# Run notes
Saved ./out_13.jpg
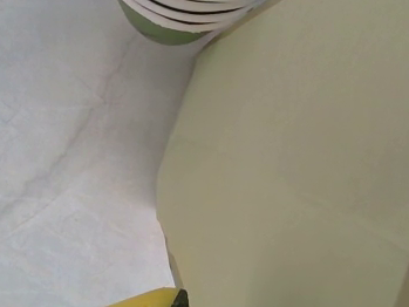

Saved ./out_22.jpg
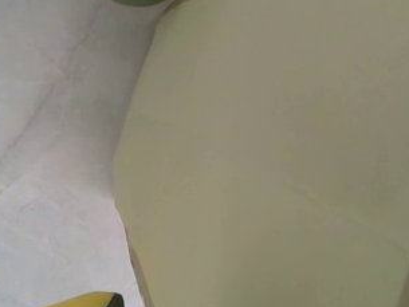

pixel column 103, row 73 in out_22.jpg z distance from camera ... 0.304 metres
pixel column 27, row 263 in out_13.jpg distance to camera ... 0.303 metres
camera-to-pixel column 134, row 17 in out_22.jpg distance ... 0.305 metres
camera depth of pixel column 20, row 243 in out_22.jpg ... 0.301 metres
